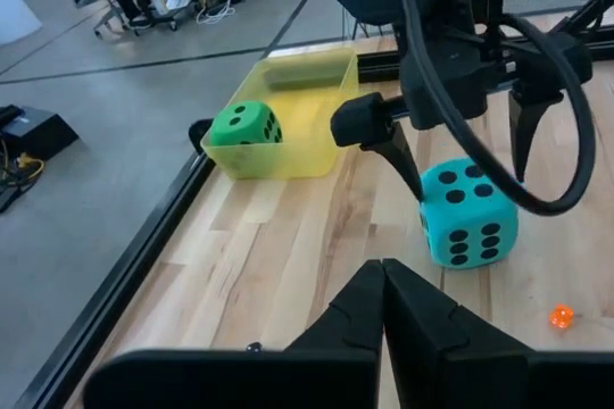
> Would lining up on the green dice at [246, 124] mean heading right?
No.
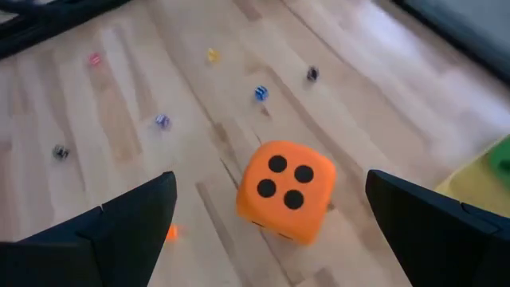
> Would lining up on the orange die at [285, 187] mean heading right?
Yes.
